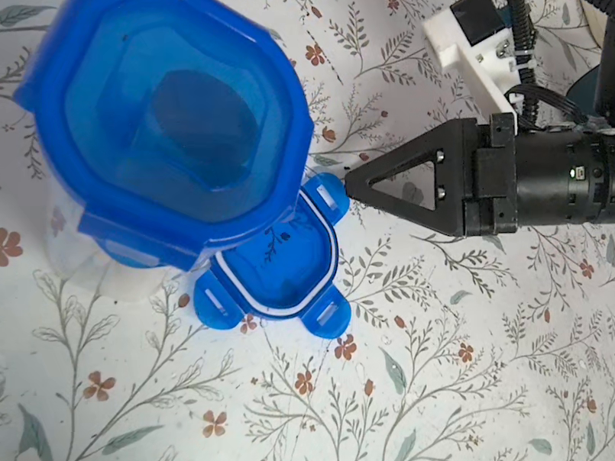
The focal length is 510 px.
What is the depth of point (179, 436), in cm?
26.3
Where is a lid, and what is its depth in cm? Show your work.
Location: (163, 92)
Endpoints: (52, 169), (286, 58)
Size in pixels = sqrt((286 - 52)^2 + (169 - 58)^2) = 259 px
Actual size ≈ 8.5 cm
Distance from the camera = focal length * actual size / size in pixels = 510 * 8.5 / 259 = 16.7 cm
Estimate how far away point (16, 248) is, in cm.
25.0
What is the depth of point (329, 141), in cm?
36.0
